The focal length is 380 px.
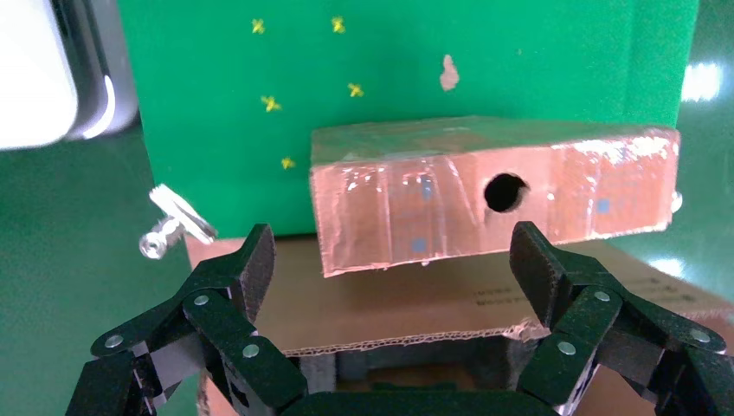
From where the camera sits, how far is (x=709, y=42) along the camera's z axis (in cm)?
38.2

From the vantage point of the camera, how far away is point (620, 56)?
37.9 cm

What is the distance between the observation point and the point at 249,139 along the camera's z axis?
38.2cm

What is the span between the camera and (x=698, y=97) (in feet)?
1.304

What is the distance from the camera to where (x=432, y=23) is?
0.360 meters

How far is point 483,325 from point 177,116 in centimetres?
33.8

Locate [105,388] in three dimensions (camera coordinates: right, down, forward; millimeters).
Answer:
(-52, 35, 74)

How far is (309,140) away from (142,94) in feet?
0.545

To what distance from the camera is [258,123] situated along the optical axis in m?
0.378

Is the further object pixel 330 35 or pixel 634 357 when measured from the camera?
pixel 330 35

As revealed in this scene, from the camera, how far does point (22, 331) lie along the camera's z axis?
0.443 m

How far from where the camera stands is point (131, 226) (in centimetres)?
41.3

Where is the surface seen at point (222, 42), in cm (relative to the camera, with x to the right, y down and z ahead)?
(-13.8, -16.0, 35.4)

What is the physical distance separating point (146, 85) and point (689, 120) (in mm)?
562

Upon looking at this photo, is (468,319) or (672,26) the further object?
(672,26)

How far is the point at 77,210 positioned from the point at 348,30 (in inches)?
13.57

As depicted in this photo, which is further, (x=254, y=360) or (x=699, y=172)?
(x=699, y=172)
